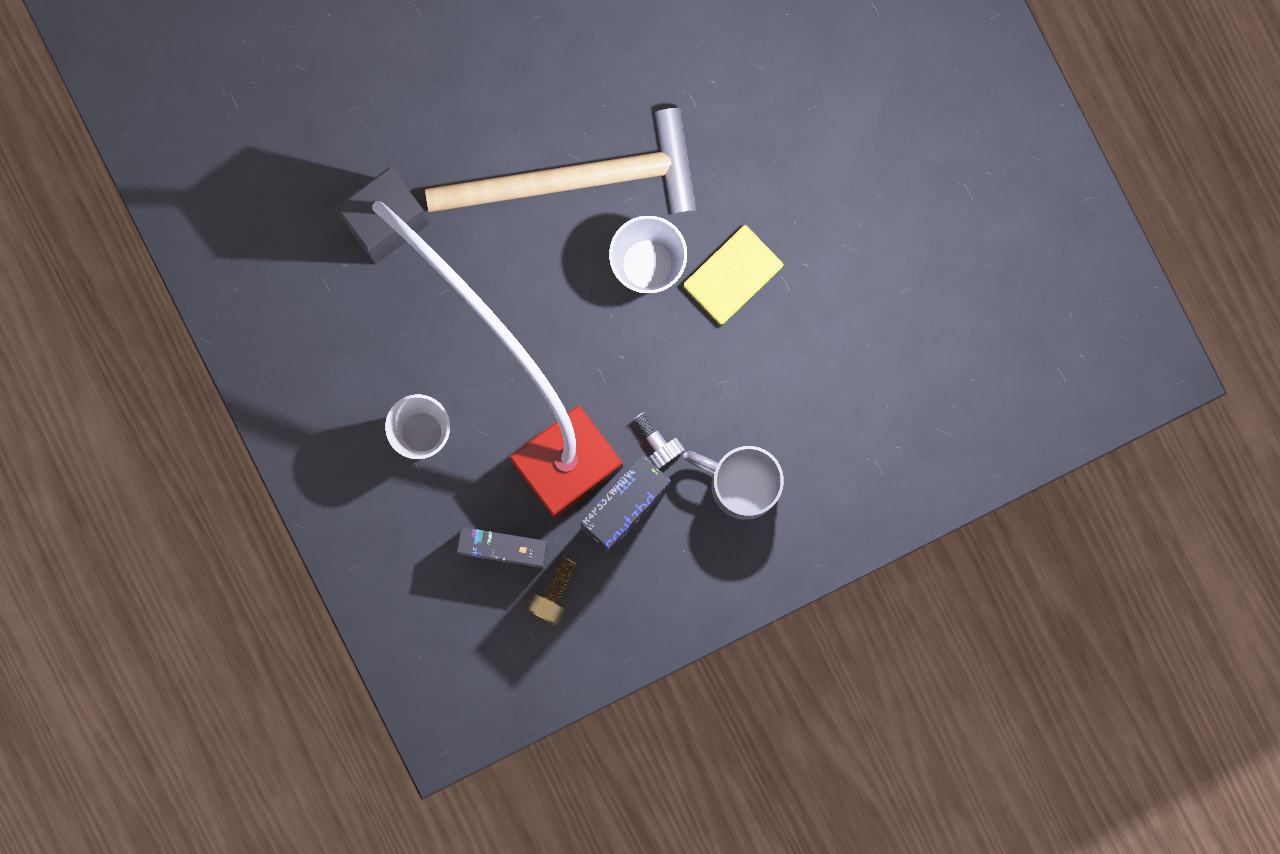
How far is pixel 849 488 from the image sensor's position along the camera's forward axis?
466.1cm

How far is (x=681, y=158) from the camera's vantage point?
15.273ft

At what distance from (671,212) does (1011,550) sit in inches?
37.11

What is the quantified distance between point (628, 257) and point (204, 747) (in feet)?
3.47

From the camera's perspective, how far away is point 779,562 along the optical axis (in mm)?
4656

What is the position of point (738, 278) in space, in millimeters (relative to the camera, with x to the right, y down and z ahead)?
(104, -156, 4643)

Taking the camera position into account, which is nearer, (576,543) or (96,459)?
(576,543)

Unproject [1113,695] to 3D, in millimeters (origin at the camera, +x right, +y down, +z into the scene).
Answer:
(580, 329, 5404)

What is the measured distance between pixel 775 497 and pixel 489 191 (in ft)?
1.46

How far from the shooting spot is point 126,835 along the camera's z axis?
538.6cm

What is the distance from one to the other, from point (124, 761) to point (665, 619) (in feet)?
3.31

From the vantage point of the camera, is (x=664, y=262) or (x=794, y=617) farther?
(x=794, y=617)

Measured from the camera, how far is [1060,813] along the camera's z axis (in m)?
5.40

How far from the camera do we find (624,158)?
4.66 m

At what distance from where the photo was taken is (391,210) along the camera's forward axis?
4.52m

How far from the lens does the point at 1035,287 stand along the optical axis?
184.05 inches

